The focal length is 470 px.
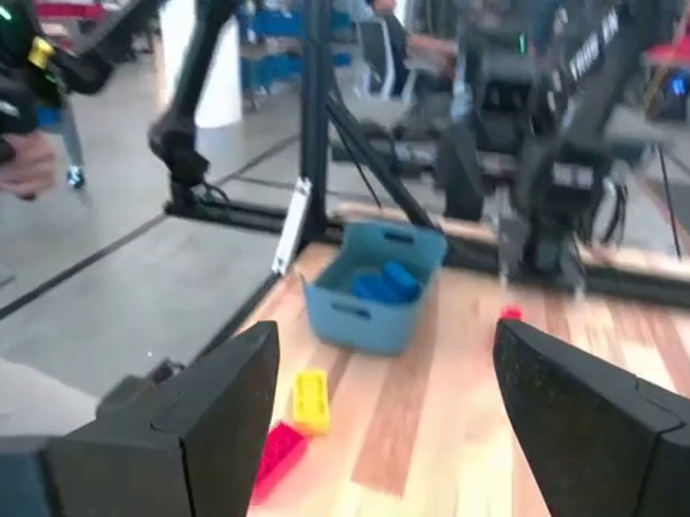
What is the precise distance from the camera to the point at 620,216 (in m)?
1.533

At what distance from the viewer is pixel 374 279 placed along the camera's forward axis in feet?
1.956

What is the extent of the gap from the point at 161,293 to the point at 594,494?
220.8 cm

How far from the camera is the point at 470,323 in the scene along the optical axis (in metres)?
0.601

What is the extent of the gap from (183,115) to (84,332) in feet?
4.677

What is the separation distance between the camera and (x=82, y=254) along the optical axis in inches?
92.97

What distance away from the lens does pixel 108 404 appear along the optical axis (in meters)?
0.378

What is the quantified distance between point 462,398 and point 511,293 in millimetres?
240

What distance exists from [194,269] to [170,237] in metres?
0.402

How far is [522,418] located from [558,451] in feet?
0.041

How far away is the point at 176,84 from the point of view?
0.749 m

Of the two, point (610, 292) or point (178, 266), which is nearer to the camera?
point (610, 292)

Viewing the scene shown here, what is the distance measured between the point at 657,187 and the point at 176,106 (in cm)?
402.6

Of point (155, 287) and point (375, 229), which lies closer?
point (375, 229)

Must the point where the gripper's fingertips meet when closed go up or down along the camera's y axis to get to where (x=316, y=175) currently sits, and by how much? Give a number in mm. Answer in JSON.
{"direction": "up", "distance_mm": 146}

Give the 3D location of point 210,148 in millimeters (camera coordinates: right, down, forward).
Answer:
(-1146, -937, 3962)

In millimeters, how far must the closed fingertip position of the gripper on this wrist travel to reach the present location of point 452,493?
338

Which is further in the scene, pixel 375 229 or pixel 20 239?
pixel 20 239

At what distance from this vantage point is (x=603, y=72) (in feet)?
1.858

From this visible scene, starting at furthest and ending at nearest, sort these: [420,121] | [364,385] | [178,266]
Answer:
1. [178,266]
2. [420,121]
3. [364,385]

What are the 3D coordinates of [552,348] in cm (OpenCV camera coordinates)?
(3.9, 1.7, 8.7)

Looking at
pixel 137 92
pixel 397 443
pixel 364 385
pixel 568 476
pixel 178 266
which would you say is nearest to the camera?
pixel 568 476

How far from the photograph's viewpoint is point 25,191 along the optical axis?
20.22 inches

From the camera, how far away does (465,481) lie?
0.396 meters

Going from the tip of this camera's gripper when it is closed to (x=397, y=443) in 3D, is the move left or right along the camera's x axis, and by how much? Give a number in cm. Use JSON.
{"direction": "right", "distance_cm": 3.8}

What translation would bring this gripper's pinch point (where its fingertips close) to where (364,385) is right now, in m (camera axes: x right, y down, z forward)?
(0.010, 0.116, 0.383)

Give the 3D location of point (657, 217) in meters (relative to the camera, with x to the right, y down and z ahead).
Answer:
(2.112, -0.276, 3.125)
